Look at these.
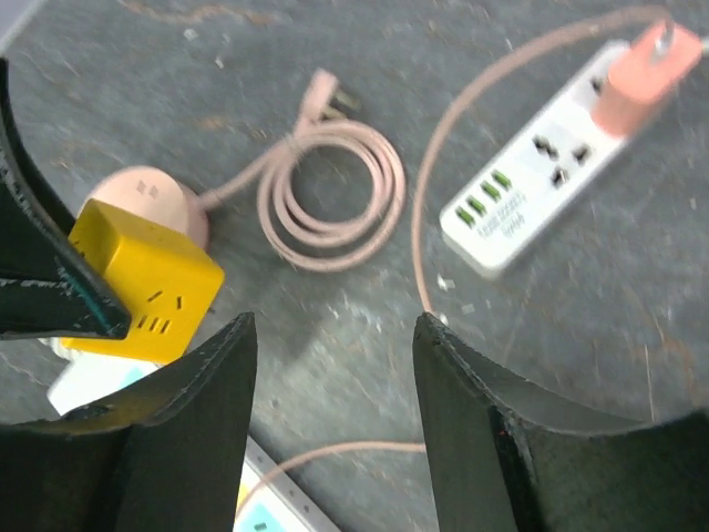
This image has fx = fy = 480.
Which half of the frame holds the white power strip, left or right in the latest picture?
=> Right
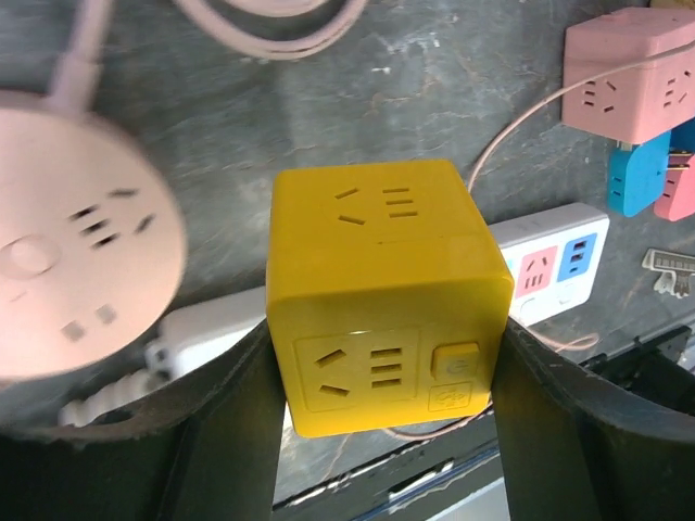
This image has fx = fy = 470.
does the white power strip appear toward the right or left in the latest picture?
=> Left
